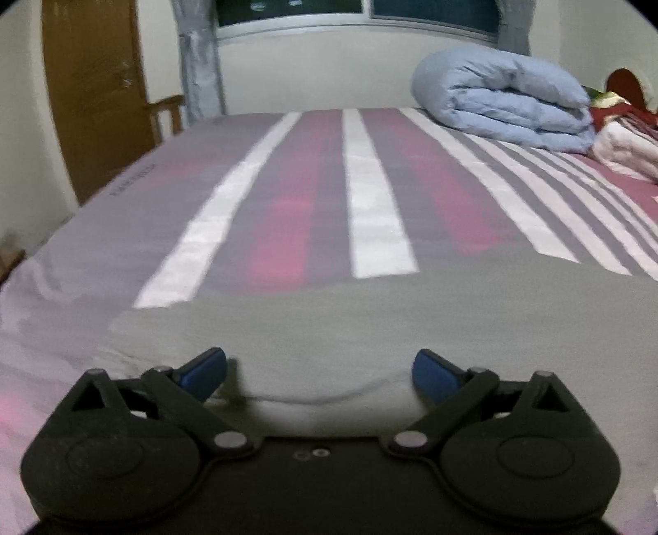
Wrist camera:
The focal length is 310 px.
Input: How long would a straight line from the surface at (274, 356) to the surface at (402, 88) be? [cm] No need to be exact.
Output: Looks like 164 cm.
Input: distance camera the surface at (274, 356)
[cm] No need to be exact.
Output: Close to 18 cm.
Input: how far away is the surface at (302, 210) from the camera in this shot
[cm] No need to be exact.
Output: 36 cm from the camera.
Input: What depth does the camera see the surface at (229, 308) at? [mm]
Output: 214 mm.
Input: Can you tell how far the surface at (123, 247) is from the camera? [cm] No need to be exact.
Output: Roughly 34 cm.
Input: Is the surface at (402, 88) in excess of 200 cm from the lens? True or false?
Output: False
